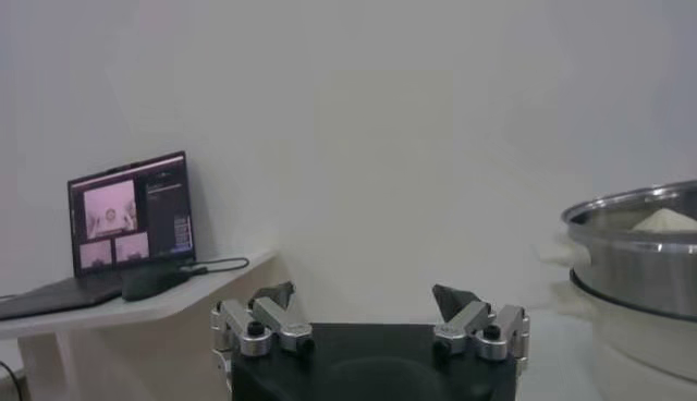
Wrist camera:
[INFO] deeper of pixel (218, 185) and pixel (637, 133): pixel (218, 185)
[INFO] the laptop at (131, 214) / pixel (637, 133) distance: 108.9 cm
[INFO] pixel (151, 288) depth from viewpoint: 56.3 cm
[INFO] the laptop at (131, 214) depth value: 88.2 cm
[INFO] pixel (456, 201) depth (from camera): 71.3 cm
